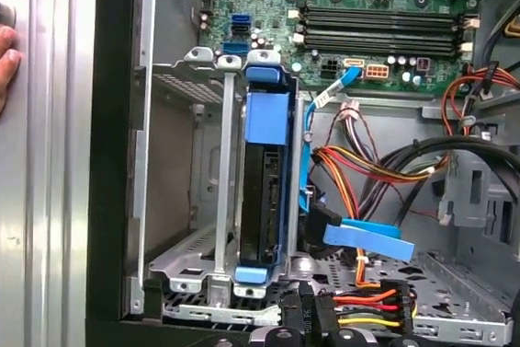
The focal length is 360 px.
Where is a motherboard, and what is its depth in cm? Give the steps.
Position in the image: (336, 10)
Edge pixels: (199, 14), (474, 24)
Size in pixels = sqrt((474 - 199)**2 + (24 - 14)**2) = 275 px
Actual size ~ 23.4 cm
Depth = focal length * actual size / size in pixels = 360 * 23.4 / 275 = 30.6 cm
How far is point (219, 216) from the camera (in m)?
0.197
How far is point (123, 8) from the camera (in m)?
0.175
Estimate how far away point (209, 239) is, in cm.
27.8
